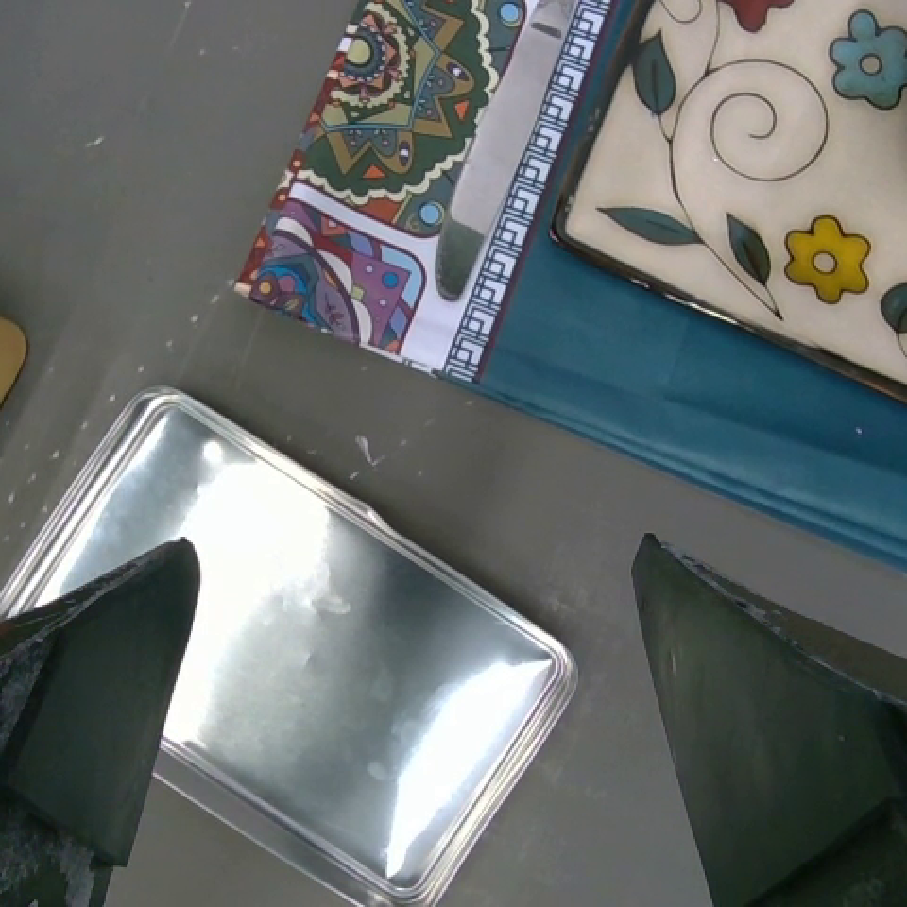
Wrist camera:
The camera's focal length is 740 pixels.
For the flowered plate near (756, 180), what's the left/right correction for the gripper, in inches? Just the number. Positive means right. 4.9
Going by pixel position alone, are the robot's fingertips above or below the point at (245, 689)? above
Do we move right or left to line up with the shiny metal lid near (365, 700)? left
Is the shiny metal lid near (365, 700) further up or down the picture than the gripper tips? down
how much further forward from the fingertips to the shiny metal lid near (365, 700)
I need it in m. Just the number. 0.029
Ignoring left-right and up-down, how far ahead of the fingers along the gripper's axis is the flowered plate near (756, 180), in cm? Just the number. 17.7
